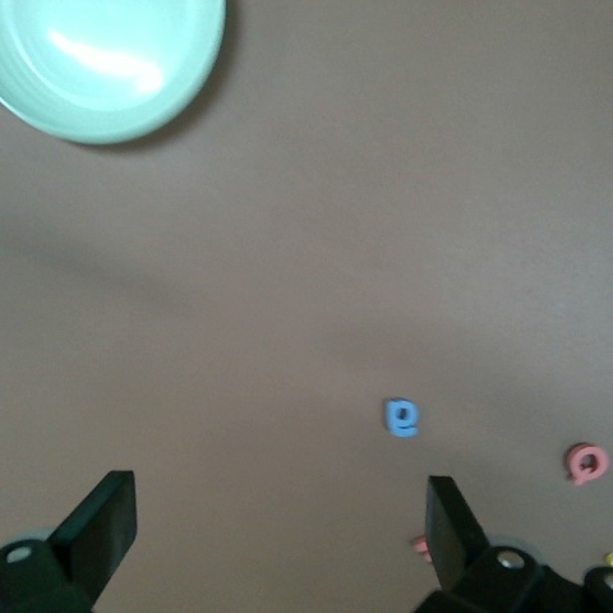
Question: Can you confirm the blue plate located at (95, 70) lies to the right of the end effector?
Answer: No

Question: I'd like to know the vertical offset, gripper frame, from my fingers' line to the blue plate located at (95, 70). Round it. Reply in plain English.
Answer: It's 23 centimetres up.

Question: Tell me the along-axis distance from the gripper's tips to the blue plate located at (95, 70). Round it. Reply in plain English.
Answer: 23 centimetres or so.

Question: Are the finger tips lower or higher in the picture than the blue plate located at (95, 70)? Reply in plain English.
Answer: The finger tips are lower in the picture.

